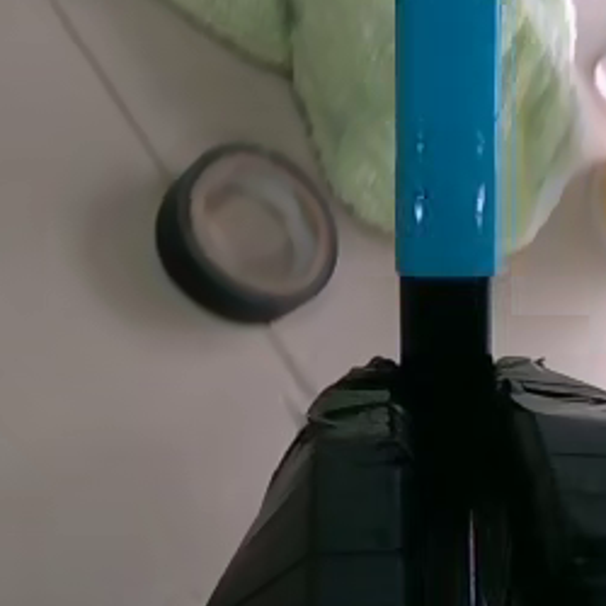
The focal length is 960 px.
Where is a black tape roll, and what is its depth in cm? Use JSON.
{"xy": [250, 277], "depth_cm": 27.1}
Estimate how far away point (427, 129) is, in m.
0.089
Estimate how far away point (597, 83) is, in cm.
41.3
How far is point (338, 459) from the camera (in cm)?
7.2
